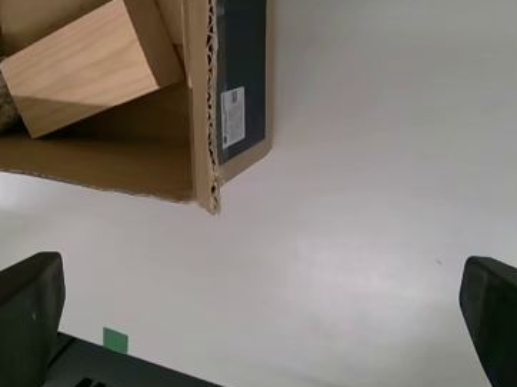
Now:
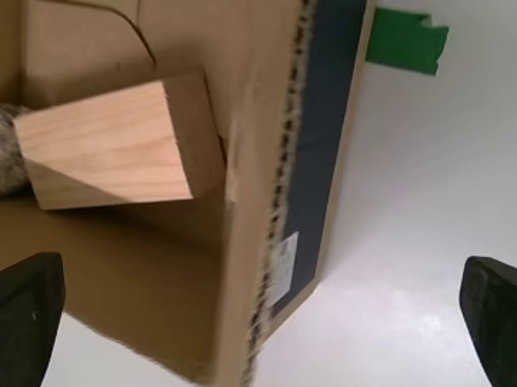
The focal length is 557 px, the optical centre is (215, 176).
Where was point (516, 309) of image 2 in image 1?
on the gripper
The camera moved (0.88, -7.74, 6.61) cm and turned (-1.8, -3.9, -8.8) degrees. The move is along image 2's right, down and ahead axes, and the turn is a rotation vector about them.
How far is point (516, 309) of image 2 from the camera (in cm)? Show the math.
Same point in image 1: it moves with the camera, so can't triangulate
Depth by eye ≈ 8.8 cm
